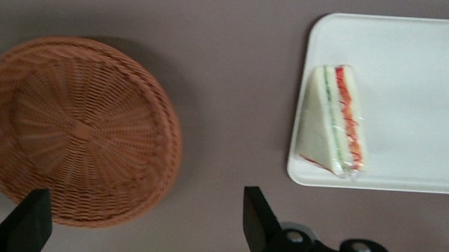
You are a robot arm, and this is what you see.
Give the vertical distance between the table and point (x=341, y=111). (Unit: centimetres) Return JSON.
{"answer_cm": 5}
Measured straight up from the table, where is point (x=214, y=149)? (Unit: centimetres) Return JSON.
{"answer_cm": 0}
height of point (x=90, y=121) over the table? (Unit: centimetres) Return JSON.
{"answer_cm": 2}
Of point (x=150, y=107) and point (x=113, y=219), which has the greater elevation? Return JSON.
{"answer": "point (x=113, y=219)"}
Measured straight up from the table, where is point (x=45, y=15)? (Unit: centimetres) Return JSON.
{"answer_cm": 0}
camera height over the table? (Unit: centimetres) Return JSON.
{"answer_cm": 45}
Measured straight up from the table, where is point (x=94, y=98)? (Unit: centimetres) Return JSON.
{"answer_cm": 2}
